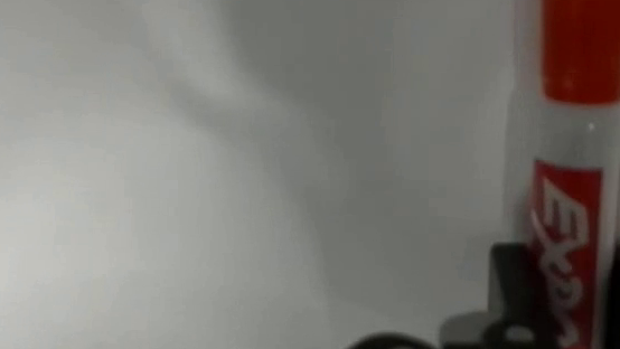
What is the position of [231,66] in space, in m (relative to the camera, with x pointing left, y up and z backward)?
(0.016, 0.022, -0.172)

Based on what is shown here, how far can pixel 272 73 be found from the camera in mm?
171

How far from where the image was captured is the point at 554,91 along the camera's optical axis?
0.146 metres

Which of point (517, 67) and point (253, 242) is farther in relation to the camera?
point (253, 242)

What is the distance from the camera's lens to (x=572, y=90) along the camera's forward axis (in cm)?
14.4

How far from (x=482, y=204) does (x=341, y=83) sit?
3.9 cm

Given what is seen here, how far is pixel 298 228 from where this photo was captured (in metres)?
0.182

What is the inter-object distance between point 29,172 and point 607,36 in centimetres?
12.4

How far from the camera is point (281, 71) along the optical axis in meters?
0.170

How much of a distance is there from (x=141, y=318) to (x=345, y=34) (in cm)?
8.3

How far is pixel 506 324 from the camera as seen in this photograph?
12.6 centimetres

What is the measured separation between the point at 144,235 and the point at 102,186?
14 millimetres

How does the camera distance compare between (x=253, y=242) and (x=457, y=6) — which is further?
(x=253, y=242)

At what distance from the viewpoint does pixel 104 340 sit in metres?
0.200

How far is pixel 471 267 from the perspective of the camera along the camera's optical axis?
17.9 cm

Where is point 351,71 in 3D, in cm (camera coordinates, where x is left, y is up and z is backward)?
(-0.9, 2.1, -16.8)

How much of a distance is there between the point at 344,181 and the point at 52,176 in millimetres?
63

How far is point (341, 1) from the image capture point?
16.3 cm

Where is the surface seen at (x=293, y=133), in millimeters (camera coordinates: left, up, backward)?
(3, 8, -174)
